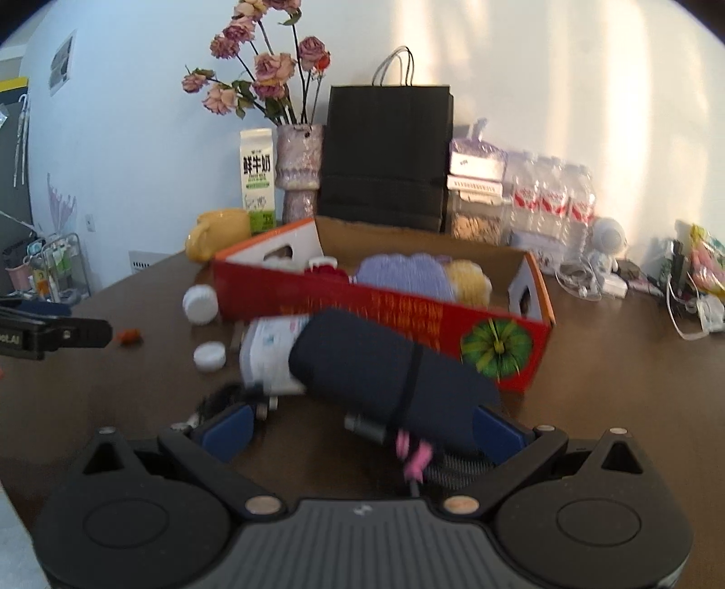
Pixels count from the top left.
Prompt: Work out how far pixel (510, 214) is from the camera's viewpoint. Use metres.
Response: Roughly 0.602 metres.

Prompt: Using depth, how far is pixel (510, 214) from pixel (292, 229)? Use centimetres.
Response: That's roughly 42.9 centimetres.

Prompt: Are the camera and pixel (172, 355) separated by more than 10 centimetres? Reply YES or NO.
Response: YES

